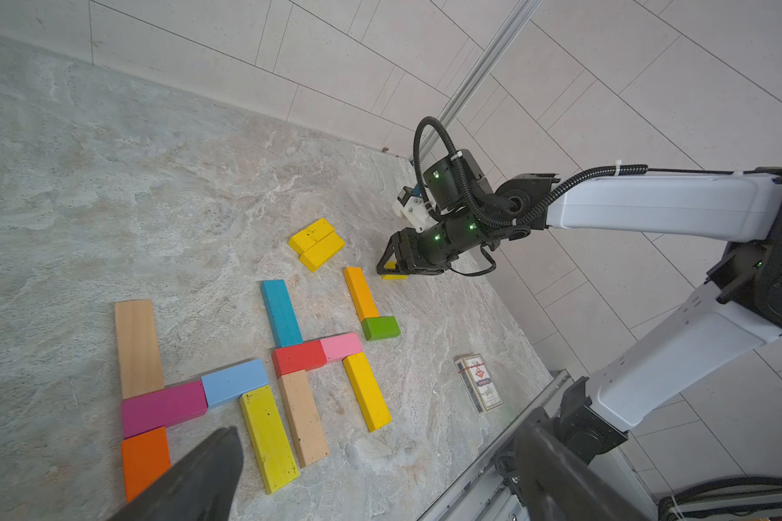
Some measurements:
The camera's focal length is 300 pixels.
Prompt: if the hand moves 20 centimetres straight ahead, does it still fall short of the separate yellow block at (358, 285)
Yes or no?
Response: Yes.

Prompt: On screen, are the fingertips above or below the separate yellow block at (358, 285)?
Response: The fingertips appear below the separate yellow block at (358, 285) in the image.

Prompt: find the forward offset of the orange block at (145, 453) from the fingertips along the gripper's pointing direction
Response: Looking down the gripper's axis, the fingertips are behind the orange block at (145, 453) by 8.5 centimetres.

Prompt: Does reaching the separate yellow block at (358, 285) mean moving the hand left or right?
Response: The lateral correction needed for the separate yellow block at (358, 285) is to the left.

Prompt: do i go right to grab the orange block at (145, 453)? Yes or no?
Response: No.

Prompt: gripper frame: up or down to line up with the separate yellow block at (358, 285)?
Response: In the end effector's frame, the vertical direction toward the separate yellow block at (358, 285) is down.

